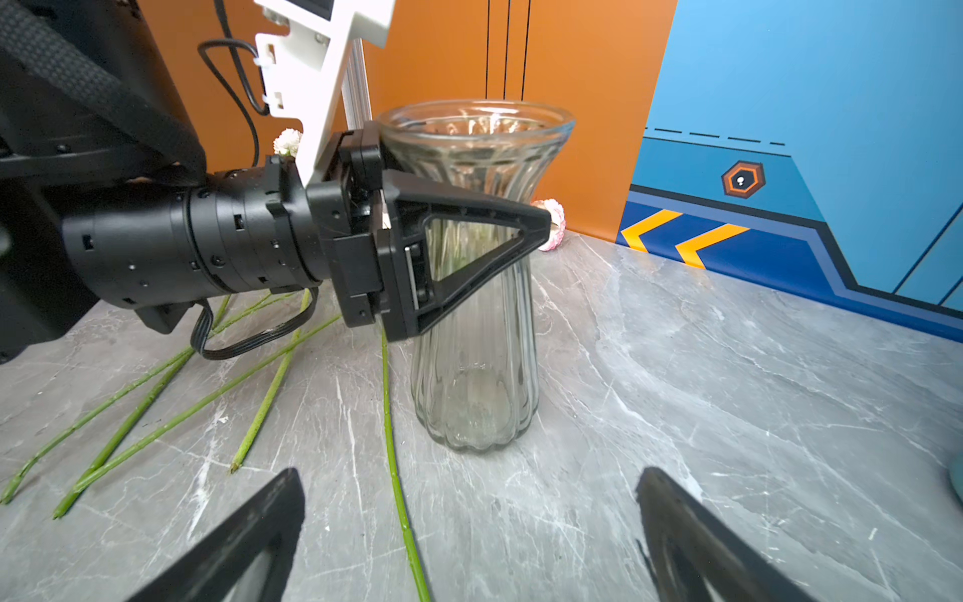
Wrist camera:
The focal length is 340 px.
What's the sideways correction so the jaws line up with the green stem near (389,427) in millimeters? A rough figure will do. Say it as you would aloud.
left: sixty-two millimetres
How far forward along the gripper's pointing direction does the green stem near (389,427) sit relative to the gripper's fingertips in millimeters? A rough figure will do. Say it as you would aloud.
one hundred thirty-seven millimetres
